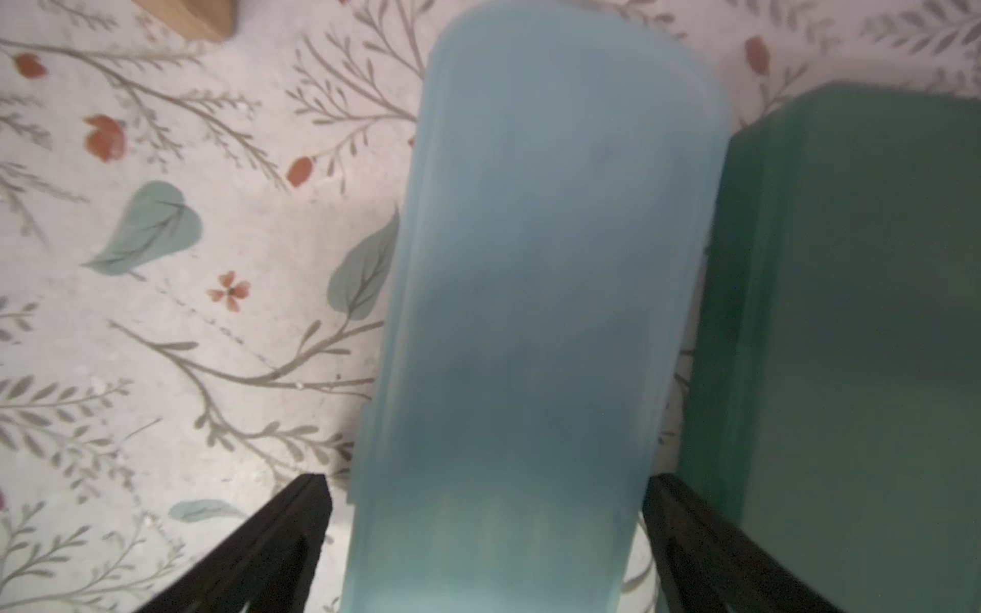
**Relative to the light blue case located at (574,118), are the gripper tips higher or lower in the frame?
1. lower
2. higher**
1

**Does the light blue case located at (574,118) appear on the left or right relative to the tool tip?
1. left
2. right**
2

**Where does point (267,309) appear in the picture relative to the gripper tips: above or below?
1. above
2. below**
1

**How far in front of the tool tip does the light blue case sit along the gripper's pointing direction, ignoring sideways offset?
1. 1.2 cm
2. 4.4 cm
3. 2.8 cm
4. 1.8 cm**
2

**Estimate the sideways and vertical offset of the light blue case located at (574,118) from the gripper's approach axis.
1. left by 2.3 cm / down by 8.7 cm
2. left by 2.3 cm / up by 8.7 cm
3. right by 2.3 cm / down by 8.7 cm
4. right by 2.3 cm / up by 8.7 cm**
4

